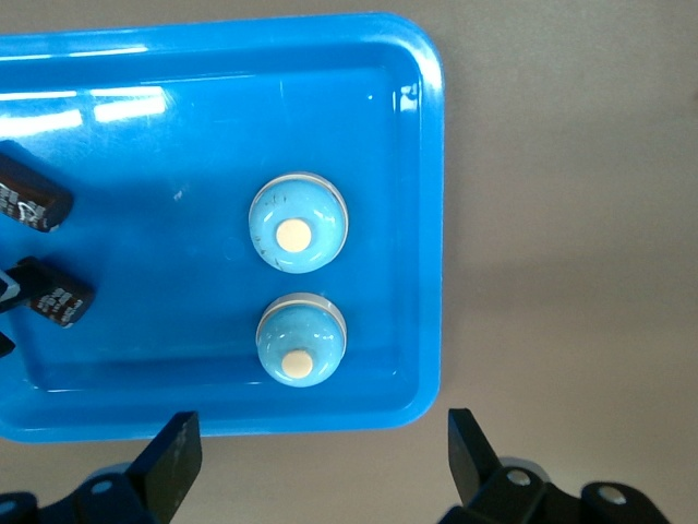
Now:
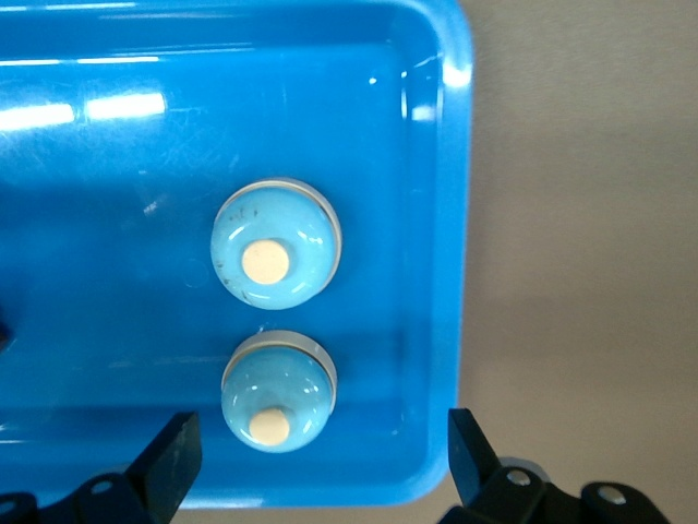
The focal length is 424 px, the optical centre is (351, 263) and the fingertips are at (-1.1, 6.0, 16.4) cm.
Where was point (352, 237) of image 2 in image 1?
[356, 216]
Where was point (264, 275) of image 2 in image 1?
[293, 245]
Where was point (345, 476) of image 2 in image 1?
[354, 406]
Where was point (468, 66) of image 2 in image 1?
[440, 84]
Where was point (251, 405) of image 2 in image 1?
[282, 348]
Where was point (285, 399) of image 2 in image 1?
[308, 342]
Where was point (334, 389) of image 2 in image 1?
[345, 336]
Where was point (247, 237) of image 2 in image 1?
[279, 217]
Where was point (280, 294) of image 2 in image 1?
[304, 260]
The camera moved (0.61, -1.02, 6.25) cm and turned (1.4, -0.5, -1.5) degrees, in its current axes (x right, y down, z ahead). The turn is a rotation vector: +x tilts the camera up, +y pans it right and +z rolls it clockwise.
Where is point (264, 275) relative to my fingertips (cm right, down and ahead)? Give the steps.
Same point in image 1: (293, 245)
Lens distortion: small
Without the rotation = (293, 245) rotated by (-1.4, 0.5, 1.5) degrees = (297, 254)
Parallax in x = 297 - 264 = 33 px
Pixels from centre = 297 - 351 = -54 px
Depth = (focal length * move right - pixels from centre * move ahead) / parallax = (424 * 0.61 - (-54) * 6.25) / 33 = (258.64 - (-337.5)) / 33 = 596.14 / 33 = 18.1 cm
Right of the camera = (x - centre x) * depth / focal length = (264 - 351) * 18.1 / 424 = -3.7 cm
Down from the camera = (y - centre y) * depth / focal length = (275 - 263) * 18.1 / 424 = 0.5 cm
From the fingertips = (right, down, depth) - fingertips = (-3.7, 0.5, 18.1) - (-1.1, 6.0, 16.4) = (-2.6, -5.5, 1.7) cm
Is that point where the fingertips would close? no
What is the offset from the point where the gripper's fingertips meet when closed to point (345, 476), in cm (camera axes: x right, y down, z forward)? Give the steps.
Same point in image 1: (354, 406)
Lens distortion: small
Without the rotation = (354, 406) rotated by (-1.4, 0.5, 1.5) degrees = (354, 418)
Parallax in y = 418 - 476 = -58 px
Pixels from centre = 418 - 263 = 155 px
Depth = (focal length * move down - pixels from centre * move ahead) / parallax = (424 * (-1.02) - 155 * 6.25) / (-58) = (-432.48 - 968.75) / (-58) = -1401.23 / (-58) = 24.2 cm
Right of the camera = (x - centre x) * depth / focal length = (345 - 351) * 24.2 / 424 = -0.3 cm
Down from the camera = (y - centre y) * depth / focal length = (476 - 263) * 24.2 / 424 = 12.2 cm
From the fingertips = (right, down, depth) - fingertips = (-0.3, 12.2, 24.2) - (-1.1, 6.0, 16.4) = (0.8, 6.2, 7.8) cm
Is that point where the fingertips would close? no
